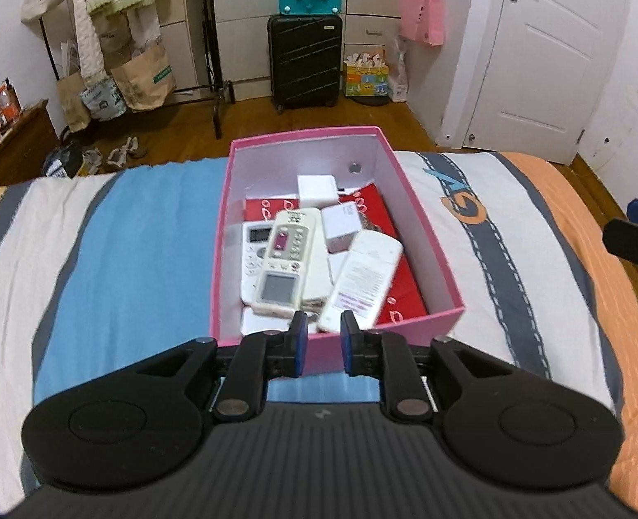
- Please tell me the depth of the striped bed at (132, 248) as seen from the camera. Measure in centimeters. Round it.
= 41
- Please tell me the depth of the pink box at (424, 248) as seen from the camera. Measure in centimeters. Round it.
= 30
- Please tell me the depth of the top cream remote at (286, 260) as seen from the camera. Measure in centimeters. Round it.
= 35
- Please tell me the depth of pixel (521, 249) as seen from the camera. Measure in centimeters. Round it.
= 39
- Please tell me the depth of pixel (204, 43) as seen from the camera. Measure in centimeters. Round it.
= 129
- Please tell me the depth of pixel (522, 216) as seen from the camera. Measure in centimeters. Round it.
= 44
